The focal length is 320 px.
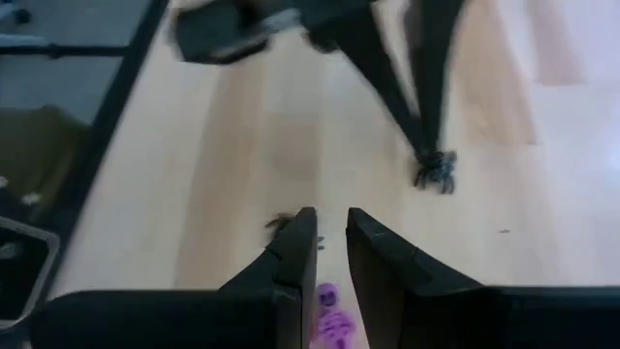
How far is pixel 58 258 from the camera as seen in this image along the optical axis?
169mm

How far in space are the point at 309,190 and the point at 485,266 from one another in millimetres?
100

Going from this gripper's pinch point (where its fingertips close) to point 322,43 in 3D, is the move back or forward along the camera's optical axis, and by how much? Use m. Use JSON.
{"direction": "forward", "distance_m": 0.028}

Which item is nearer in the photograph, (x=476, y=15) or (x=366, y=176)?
(x=366, y=176)

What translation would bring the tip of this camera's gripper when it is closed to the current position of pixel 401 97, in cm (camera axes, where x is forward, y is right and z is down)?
(2.8, 3.1, -5.1)

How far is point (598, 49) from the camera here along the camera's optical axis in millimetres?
220

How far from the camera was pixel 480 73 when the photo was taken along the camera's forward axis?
0.217m

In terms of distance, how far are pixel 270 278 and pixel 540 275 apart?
0.516ft

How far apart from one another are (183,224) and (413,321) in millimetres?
150

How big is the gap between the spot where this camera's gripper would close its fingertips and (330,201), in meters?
0.071

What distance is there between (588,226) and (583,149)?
49mm

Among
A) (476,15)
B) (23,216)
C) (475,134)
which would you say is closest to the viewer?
(23,216)

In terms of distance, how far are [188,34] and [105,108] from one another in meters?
0.137

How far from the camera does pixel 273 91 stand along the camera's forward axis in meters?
0.221

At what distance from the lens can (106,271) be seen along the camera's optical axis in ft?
0.555

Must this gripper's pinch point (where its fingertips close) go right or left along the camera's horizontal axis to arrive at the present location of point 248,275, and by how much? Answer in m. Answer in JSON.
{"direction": "left", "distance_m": 0.022}

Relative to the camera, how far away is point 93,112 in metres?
0.221

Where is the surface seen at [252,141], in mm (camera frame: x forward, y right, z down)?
(203, -35, -21)

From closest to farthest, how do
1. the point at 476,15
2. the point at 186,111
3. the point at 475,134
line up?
the point at 475,134
the point at 186,111
the point at 476,15

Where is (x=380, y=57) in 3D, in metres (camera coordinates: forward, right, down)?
(0.130, 0.031, -0.048)

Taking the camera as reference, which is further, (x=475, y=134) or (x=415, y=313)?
(x=475, y=134)

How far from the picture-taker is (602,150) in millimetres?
184

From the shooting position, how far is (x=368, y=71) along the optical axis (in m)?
0.133

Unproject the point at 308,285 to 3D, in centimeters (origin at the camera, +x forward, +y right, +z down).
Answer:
(7.0, 0.1, 2.5)

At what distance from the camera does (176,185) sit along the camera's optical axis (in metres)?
0.191

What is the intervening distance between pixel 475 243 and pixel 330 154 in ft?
0.305

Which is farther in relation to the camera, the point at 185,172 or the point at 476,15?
the point at 476,15
